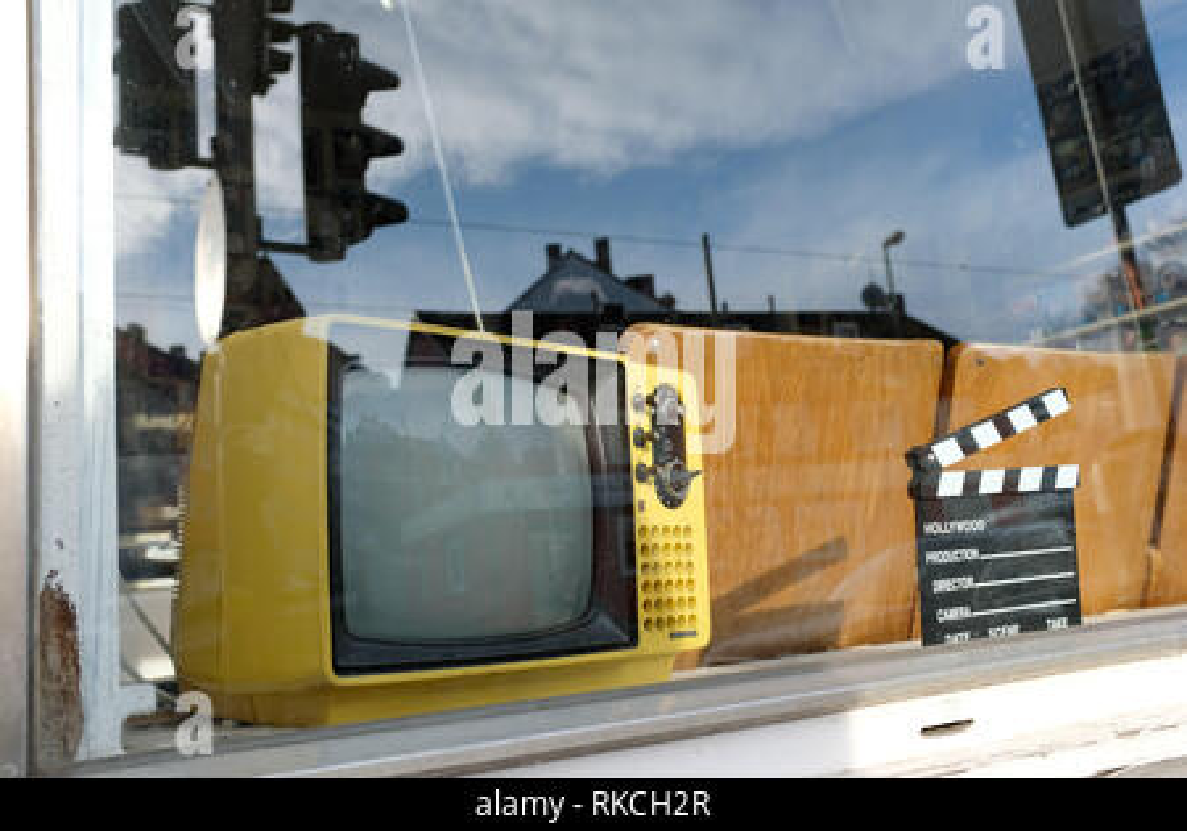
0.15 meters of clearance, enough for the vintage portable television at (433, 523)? no
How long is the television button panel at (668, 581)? The longest visible dimension of the television button panel at (668, 581) is 0.10 meters.
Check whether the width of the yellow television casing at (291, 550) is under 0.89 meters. yes
